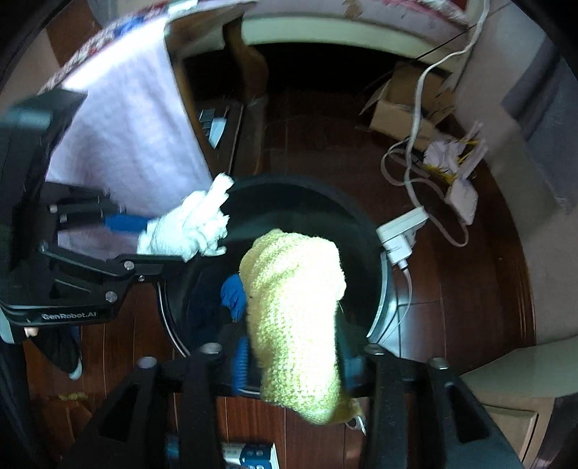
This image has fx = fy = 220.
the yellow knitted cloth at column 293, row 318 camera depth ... 0.09m
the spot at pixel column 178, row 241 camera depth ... 0.16m
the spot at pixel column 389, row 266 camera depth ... 0.21m
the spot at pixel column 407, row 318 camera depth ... 0.41m
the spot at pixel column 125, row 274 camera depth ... 0.09m
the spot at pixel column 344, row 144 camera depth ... 0.60m
